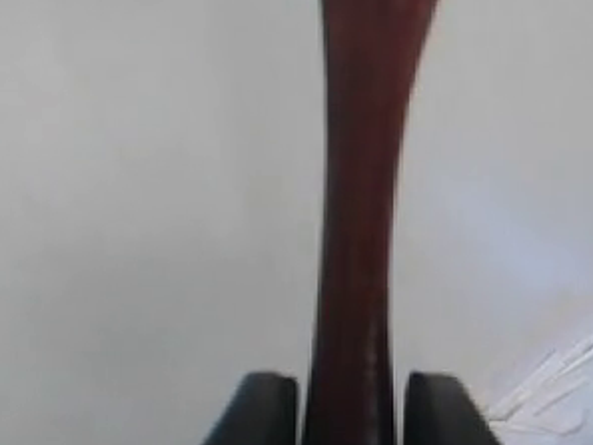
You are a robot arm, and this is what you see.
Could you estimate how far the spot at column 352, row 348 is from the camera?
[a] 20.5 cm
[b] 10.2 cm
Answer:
[b] 10.2 cm
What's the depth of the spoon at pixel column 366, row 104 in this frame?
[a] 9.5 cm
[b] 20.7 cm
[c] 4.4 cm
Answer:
[a] 9.5 cm
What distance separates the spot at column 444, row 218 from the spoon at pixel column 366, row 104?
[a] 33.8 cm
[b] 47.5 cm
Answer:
[a] 33.8 cm
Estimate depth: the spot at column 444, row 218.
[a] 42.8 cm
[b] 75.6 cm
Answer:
[a] 42.8 cm
